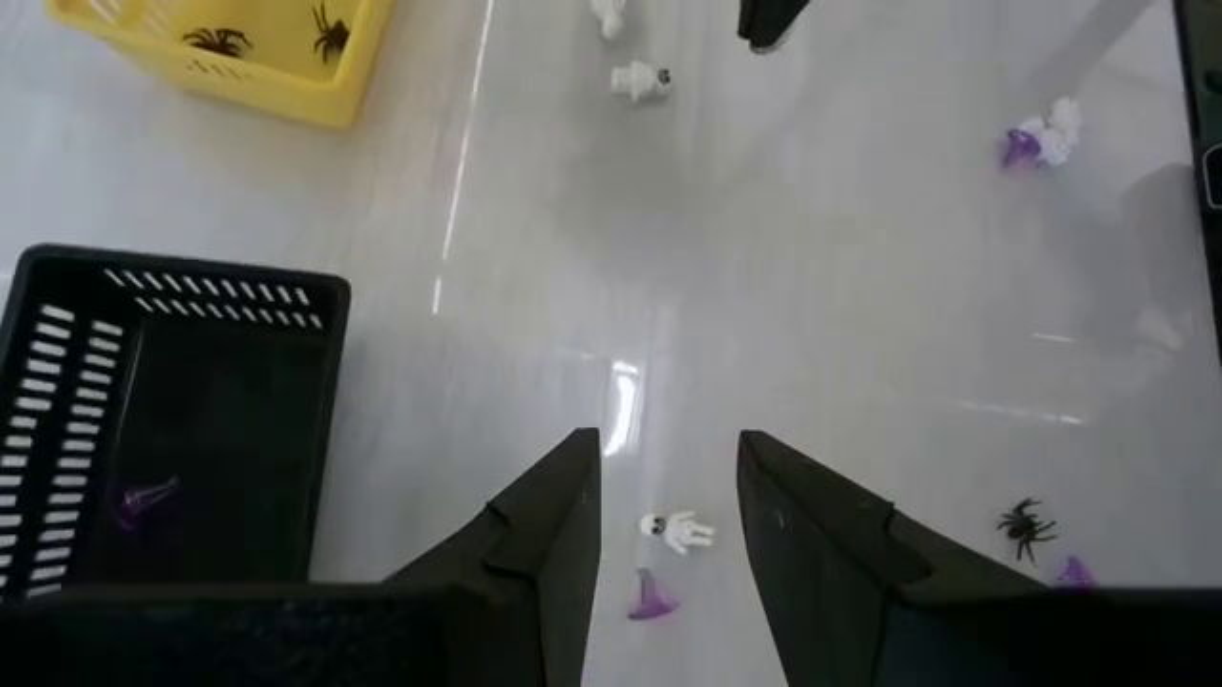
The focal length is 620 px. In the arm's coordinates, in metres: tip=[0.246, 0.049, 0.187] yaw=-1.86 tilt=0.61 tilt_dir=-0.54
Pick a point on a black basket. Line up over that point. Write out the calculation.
Black basket: at (172, 353)
Going straight down, the gripper lands at: (572, 483)
Error right in the picture ≈ -0.176 m
Error up in the picture ≈ 0.054 m
Picture right, in the arm's axes = (cos(yaw), sin(yaw)) = (cos(-1.86), sin(-1.86)) = (-0.285, -0.958)
Picture up, in the arm's axes = (-sin(yaw), cos(yaw)) = (0.958, -0.285)
Move = error right * picture right + error up * picture up = -0.176 * (-0.285, -0.958) + 0.054 * (0.958, -0.285) = (0.102, 0.153) m
Target = tip + move = (0.246, 0.049) + (0.102, 0.153) = (0.348, 0.202) m
Length of the move = sqrt(0.102^2 + 0.153^2) = 0.184 m
Lined up to begin with (within 0.02 m)? 0.184 >= 0.02, so no
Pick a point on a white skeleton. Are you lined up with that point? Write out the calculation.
White skeleton: at (676, 527)
Going straight down, the gripper lands at: (572, 483)
Error right in the picture ≈ 0.050 m
Error up in the picture ≈ -0.021 m
Picture right, in the arm's axes = (cos(yaw), sin(yaw)) = (cos(-1.86), sin(-1.86)) = (-0.285, -0.958)
Picture up, in the arm's axes = (-sin(yaw), cos(yaw)) = (0.958, -0.285)
Move = error right * picture right + error up * picture up = 0.050 * (-0.285, -0.958) + (-0.021) * (0.958, -0.285) = (-0.034, -0.042) m
Target = tip + move = (0.246, 0.049) + (-0.034, -0.042) = (0.212, 0.007) m
Length of the move = sqrt((-0.034)^2 + (-0.042)^2) = 0.054 m
Lined up (within 0.02 m)? 0.054 >= 0.02, so no
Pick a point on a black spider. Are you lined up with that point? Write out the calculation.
Black spider: at (1024, 527)
Going straight down, the gripper lands at: (572, 483)
Error right in the picture ≈ 0.248 m
Error up in the picture ≈ -0.024 m
Picture right, in the arm's axes = (cos(yaw), sin(yaw)) = (cos(-1.86), sin(-1.86)) = (-0.285, -0.958)
Picture up, in the arm's axes = (-sin(yaw), cos(yaw)) = (0.958, -0.285)
Move = error right * picture right + error up * picture up = 0.248 * (-0.285, -0.958) + (-0.024) * (0.958, -0.285) = (-0.094, -0.231) m
Target = tip + move = (0.246, 0.049) + (-0.094, -0.231) = (0.152, -0.182) m
Length of the move = sqrt((-0.094)^2 + (-0.231)^2) = 0.249 m
Lined up (within 0.02 m)? 0.249 >= 0.02, so no
